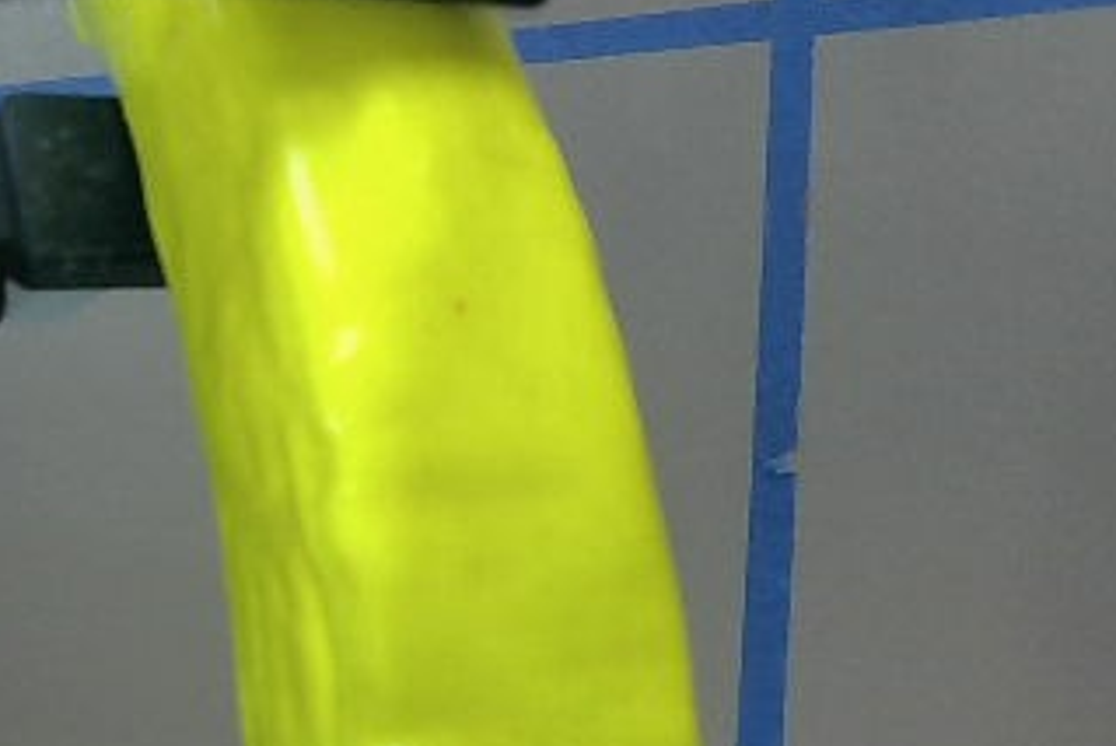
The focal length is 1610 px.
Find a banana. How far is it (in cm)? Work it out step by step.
Position in the image: (470, 719)
Edges: (224, 555), (650, 469)
Size in pixels = √((650 − 224)² + (555 − 469)²) = 435 px
Real size ≈ 3.4 cm
Depth = focal length × real size / size in pixels = 1610 × 3.4 / 435 = 12.6 cm
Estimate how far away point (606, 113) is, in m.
0.40
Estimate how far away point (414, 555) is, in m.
0.12
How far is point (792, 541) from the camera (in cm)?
34.7
